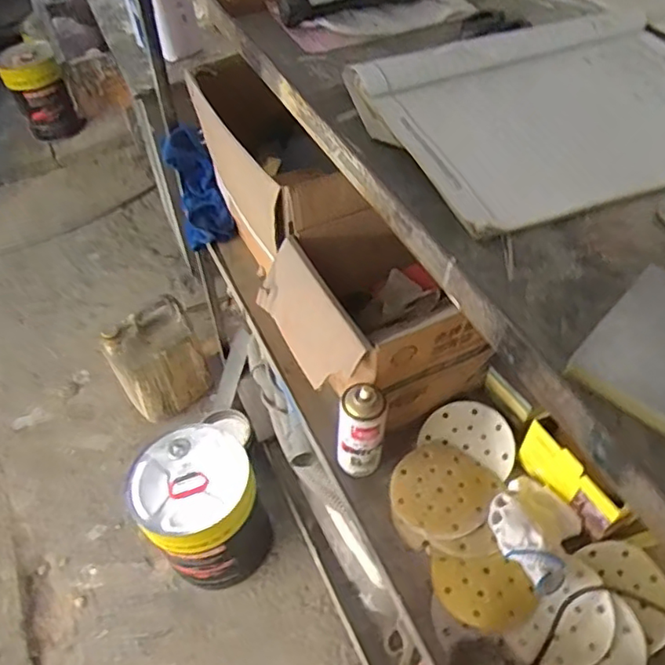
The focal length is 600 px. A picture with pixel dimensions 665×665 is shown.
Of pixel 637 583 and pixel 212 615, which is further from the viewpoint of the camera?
pixel 212 615

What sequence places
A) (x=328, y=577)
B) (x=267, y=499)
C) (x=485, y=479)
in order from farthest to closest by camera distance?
(x=267, y=499) > (x=328, y=577) > (x=485, y=479)

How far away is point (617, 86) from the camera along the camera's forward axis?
0.500 meters

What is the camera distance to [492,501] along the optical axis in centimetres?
83.9

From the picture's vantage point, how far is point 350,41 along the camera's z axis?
0.589m

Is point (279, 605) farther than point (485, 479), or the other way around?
point (279, 605)

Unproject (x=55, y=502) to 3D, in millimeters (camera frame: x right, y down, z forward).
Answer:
(-769, 471, 1675)

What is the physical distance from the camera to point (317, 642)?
1.399 m

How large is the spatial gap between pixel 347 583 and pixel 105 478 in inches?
31.04

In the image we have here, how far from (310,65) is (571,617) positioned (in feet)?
2.343

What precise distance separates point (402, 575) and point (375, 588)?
45.5 centimetres

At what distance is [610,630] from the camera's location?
746 mm

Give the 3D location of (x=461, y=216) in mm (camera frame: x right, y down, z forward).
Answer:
(86, -77, 402)

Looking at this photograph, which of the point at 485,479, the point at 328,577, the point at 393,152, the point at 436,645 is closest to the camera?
the point at 393,152

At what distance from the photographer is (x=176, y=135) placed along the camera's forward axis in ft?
3.989

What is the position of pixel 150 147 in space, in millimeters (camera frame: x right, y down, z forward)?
(-533, -540, 1766)

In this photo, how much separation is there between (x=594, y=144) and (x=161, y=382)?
4.565 ft

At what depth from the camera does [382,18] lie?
625 millimetres

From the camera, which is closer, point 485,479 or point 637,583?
point 637,583

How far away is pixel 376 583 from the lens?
3.961 feet

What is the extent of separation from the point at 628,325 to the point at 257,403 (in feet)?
4.551

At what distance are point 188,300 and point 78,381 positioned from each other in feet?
1.484

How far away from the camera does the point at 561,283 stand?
14.63 inches
